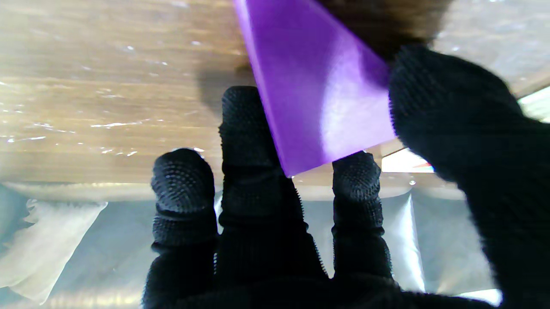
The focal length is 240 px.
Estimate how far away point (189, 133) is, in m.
0.136
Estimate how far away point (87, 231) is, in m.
0.431
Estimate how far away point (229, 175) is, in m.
0.089
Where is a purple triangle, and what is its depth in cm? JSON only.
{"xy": [319, 72], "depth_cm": 7.0}
